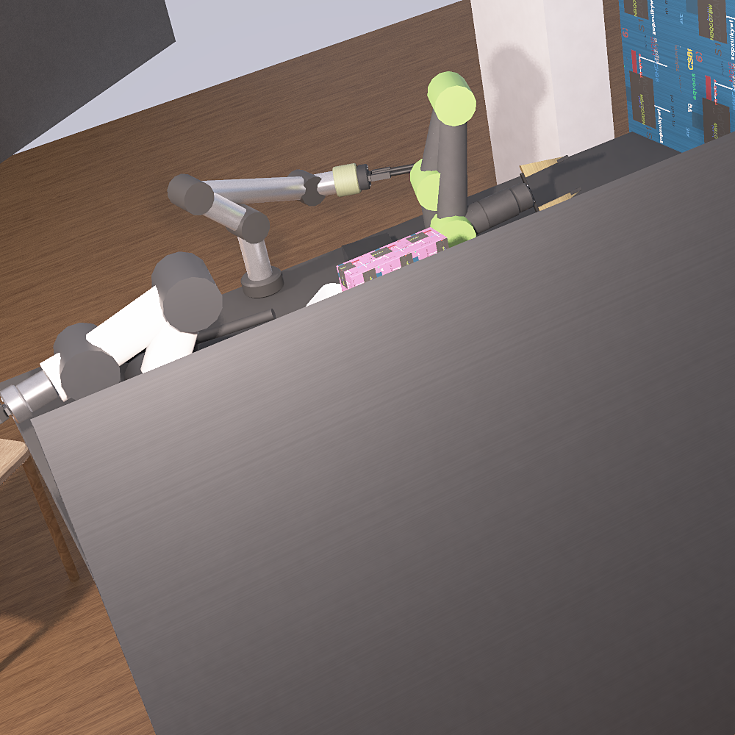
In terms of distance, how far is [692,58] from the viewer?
2815mm

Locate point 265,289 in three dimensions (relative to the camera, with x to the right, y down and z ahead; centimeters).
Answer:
(-22.0, -16.8, 275.4)

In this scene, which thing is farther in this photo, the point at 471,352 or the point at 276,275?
the point at 276,275

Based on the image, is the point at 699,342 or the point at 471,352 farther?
the point at 699,342

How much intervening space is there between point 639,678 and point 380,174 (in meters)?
1.224

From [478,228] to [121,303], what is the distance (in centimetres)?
260.7

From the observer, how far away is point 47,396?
2.223 metres

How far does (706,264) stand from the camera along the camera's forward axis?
210.4 centimetres

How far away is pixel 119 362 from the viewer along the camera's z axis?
2.237 meters

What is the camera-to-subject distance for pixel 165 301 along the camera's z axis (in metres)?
2.147

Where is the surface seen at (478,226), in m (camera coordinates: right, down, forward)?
(0.228, -0.290, 2.614)

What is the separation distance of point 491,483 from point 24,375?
1.104 m

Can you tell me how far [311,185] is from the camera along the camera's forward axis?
2.911m

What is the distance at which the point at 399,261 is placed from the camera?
217.5 cm

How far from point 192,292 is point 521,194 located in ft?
2.631

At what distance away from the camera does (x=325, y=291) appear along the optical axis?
8.821ft

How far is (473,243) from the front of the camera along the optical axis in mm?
1880

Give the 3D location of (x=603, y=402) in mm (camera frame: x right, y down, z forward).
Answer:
(393, 58, 2129)

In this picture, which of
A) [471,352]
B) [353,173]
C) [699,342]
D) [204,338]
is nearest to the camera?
[471,352]

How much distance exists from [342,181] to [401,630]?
1165mm

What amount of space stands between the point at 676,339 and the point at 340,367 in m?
0.629

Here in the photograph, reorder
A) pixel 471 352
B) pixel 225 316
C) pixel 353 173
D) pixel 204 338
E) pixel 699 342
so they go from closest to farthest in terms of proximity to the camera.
pixel 471 352 → pixel 699 342 → pixel 204 338 → pixel 225 316 → pixel 353 173
